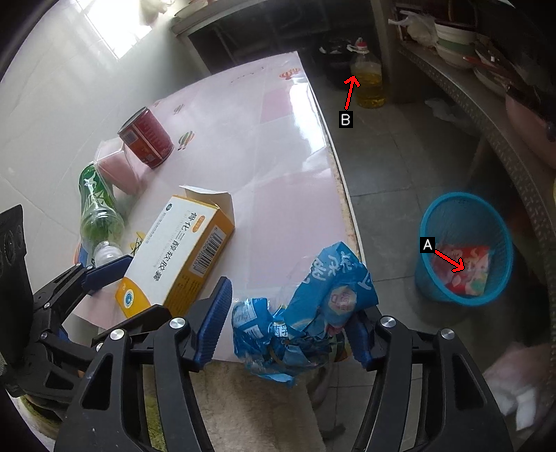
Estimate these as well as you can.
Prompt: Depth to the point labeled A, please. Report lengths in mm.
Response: 370 mm.

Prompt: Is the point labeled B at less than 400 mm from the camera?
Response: No.

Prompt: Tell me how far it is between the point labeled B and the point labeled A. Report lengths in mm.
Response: 972 mm.

